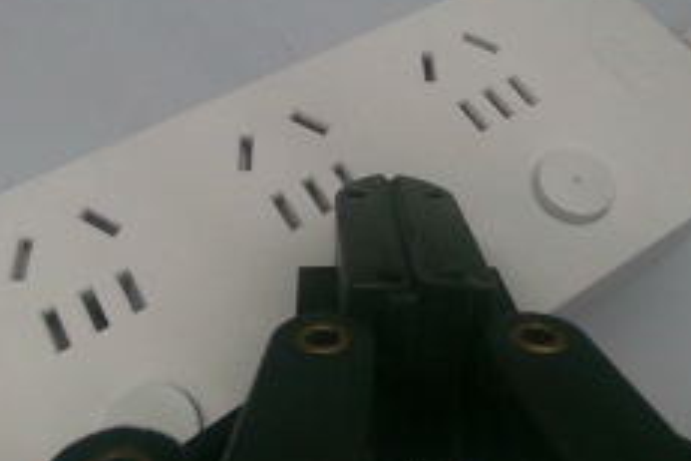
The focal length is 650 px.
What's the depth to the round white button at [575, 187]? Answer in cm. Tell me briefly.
I'd estimate 11.6 centimetres.
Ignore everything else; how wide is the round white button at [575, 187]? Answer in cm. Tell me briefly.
It measures about 1.4 centimetres.
